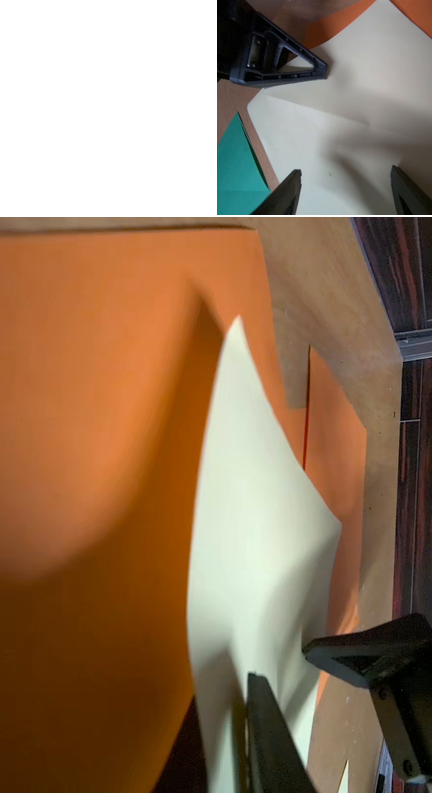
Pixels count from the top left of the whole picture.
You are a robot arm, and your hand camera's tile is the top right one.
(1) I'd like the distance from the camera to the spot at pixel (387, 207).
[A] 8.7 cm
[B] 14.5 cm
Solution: [A] 8.7 cm
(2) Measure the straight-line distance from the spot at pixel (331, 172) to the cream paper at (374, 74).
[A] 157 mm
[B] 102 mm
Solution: [B] 102 mm
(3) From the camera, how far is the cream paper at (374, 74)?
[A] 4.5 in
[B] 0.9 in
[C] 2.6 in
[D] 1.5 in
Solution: [A] 4.5 in
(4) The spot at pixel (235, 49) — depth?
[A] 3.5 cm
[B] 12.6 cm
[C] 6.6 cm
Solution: [B] 12.6 cm
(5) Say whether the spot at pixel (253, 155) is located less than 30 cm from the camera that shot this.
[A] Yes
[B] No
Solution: [A] Yes
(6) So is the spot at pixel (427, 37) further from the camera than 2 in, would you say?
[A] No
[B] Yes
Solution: [B] Yes
